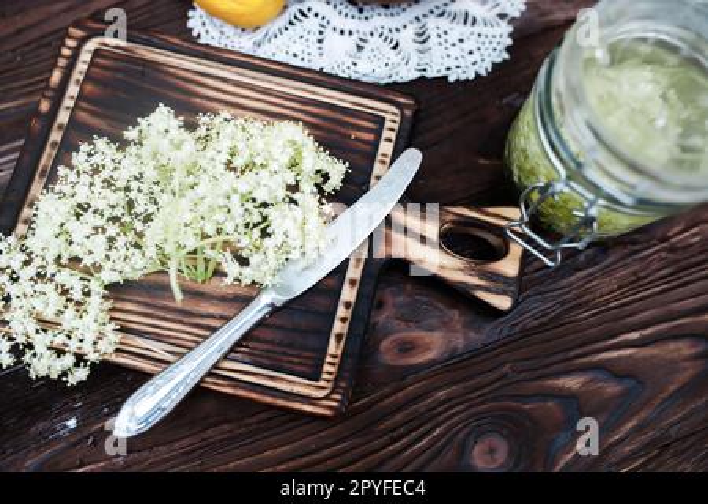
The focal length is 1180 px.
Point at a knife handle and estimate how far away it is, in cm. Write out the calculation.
Pixel: (186, 372)
Edge pixels: (115, 435), (271, 298)
Size in the image = sqrt((271 - 115)**2 + (435 - 298)**2) = 208 px
Actual size ~ 10.2 cm
Depth = focal length * actual size / size in the image = 1180 * 10.2 / 208 = 57.9 cm
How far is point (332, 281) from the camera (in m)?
0.609
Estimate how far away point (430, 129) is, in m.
0.642
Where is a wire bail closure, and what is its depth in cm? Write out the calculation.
Pixel: (570, 237)
Edge pixels: (507, 235), (597, 210)
Size in the image = sqrt((597 - 507)**2 + (235 - 210)**2) = 93 px
Actual size ~ 4.7 cm
Depth = focal length * actual size / size in the image = 1180 * 4.7 / 93 = 59.6 cm
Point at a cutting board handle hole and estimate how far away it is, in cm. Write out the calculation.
Pixel: (474, 241)
Edge pixels: (441, 233), (507, 249)
Size in the image = sqrt((507 - 441)**2 + (249 - 233)**2) = 68 px
Actual size ~ 3.6 cm
Depth = focal length * actual size / size in the image = 1180 * 3.6 / 68 = 62.5 cm
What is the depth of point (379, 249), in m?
0.610
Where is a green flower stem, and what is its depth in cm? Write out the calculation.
Pixel: (175, 279)
Edge pixels: (173, 257), (178, 301)
Size in the image = sqrt((178 - 173)**2 + (301 - 257)**2) = 44 px
Actual size ~ 2.3 cm
Depth = focal length * actual size / size in the image = 1180 * 2.3 / 44 = 61.7 cm
